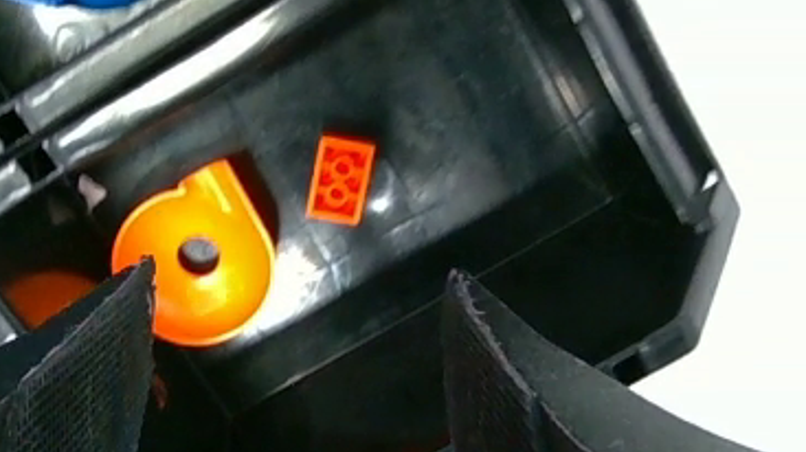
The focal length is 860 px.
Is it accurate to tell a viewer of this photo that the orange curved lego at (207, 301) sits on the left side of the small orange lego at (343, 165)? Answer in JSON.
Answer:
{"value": "yes"}
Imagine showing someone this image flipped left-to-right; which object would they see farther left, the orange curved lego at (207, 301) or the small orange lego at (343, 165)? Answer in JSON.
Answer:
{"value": "the small orange lego"}
